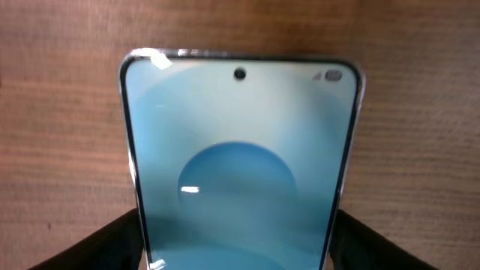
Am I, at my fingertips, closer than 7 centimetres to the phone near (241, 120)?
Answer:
Yes
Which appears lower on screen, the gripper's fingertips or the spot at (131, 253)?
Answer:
The spot at (131, 253)
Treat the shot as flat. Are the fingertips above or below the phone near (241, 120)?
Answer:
Below
